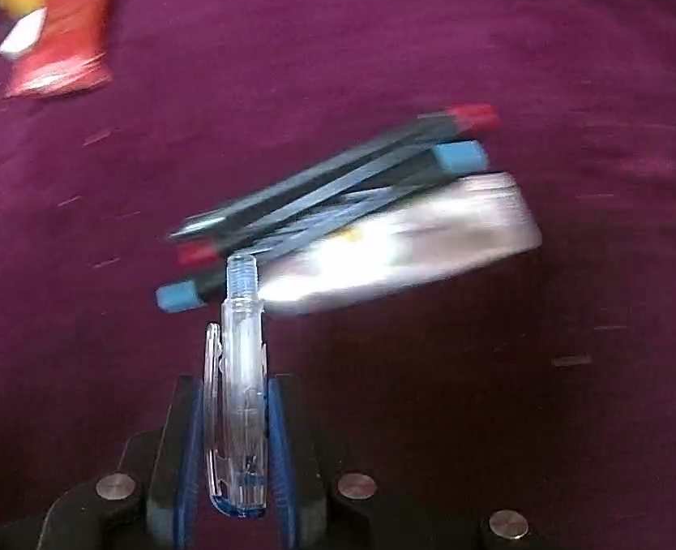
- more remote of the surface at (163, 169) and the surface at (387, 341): the surface at (163, 169)
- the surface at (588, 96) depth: 203 mm
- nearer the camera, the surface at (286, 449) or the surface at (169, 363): the surface at (286, 449)
